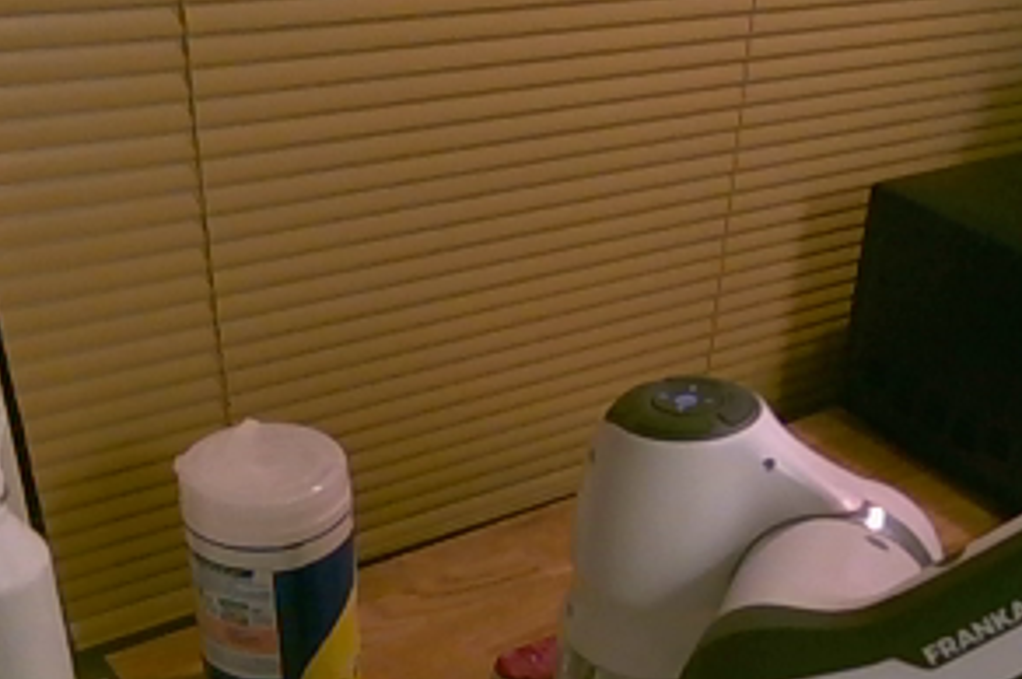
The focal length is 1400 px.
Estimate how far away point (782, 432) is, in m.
0.63
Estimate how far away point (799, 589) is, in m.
0.58
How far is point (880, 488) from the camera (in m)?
0.65
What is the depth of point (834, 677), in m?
0.54
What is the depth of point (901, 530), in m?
0.63
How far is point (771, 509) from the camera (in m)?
0.63
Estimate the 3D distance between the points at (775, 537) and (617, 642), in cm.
9.2
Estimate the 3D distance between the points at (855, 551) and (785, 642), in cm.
7.5
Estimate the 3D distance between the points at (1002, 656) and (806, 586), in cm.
8.9
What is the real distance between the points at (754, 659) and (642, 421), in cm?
12.8
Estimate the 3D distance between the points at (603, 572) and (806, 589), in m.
0.11
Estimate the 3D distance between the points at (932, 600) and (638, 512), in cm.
14.9
